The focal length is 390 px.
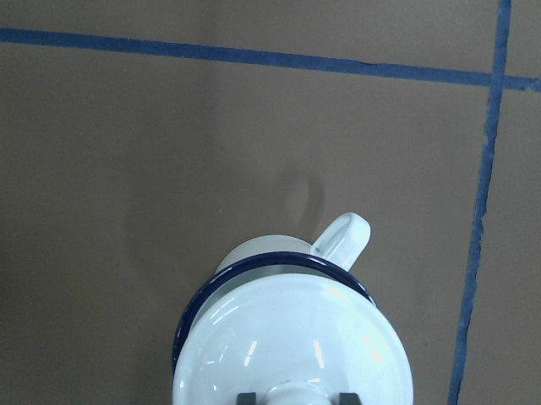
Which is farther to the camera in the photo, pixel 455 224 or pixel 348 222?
pixel 455 224

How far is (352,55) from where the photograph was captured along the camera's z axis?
28.4 centimetres

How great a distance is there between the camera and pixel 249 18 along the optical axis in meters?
0.28

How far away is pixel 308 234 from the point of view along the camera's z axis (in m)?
0.29

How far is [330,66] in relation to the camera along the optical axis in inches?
11.19

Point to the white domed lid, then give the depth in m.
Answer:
(296, 346), 0.162 m

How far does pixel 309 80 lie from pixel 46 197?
211 millimetres

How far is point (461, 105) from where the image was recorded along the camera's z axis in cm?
28.8

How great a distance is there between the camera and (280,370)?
160 millimetres

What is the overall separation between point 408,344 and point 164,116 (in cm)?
25.4

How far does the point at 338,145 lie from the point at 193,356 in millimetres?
183

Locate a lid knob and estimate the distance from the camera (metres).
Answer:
[292,393], 0.152 metres

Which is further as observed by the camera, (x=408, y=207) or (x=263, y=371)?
(x=408, y=207)

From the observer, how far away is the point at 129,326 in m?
0.30

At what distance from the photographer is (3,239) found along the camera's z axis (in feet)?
0.95

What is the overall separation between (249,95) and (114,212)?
13.1 cm

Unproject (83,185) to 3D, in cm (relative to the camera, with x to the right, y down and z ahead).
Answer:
(-13.7, -1.4, 28.8)

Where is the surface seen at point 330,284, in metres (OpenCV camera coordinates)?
(0.026, 0.035, 0.172)
